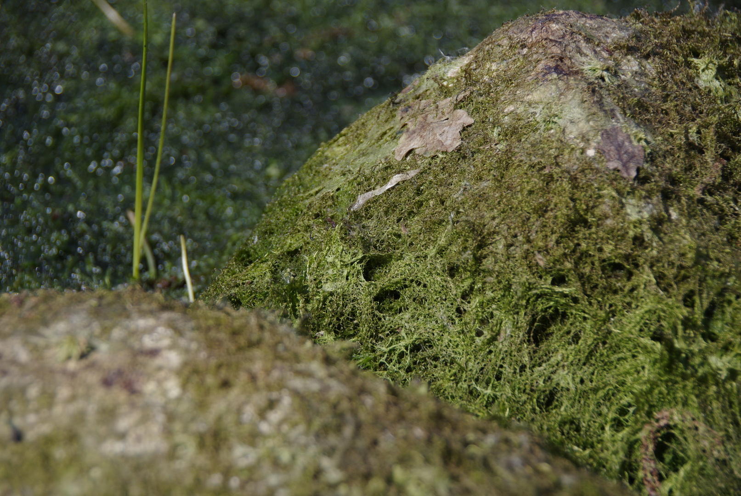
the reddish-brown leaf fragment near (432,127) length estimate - 4.5 centimeters.
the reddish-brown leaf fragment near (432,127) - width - 3.1 centimeters.
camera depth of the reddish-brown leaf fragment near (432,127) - 31.3 centimeters.
